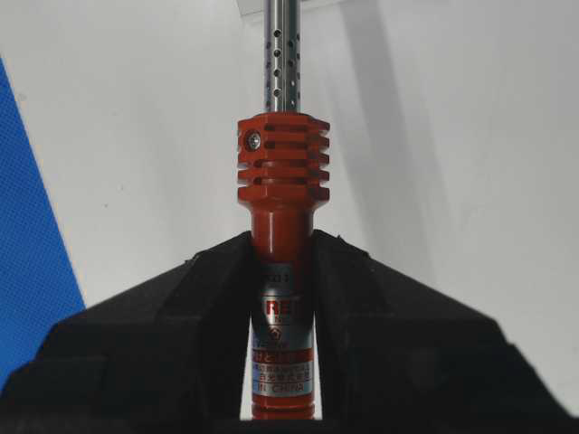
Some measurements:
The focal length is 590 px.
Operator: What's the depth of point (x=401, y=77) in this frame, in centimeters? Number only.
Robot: 20.3
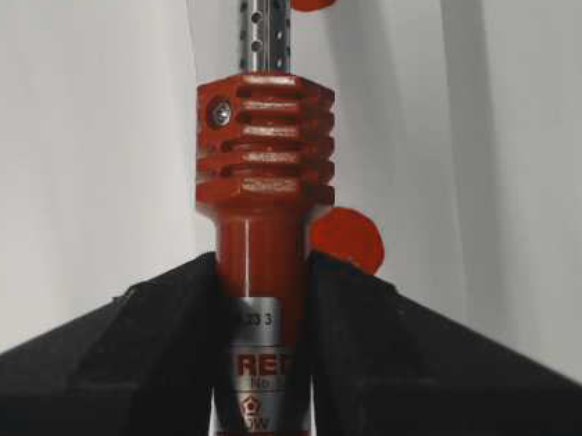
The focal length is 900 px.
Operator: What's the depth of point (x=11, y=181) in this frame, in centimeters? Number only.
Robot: 21.9
